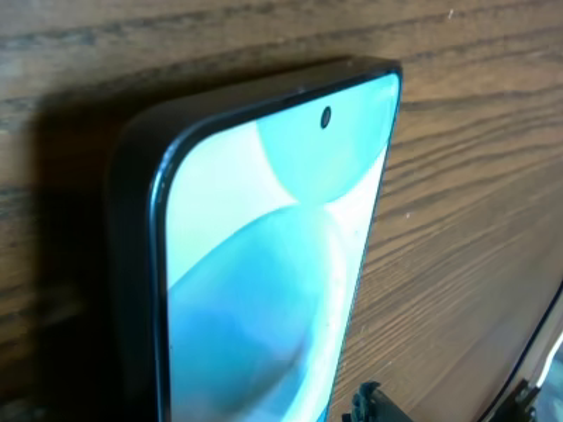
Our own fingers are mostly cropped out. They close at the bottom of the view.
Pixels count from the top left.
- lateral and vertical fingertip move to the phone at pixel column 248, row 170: right by 3 millimeters, up by 55 millimeters
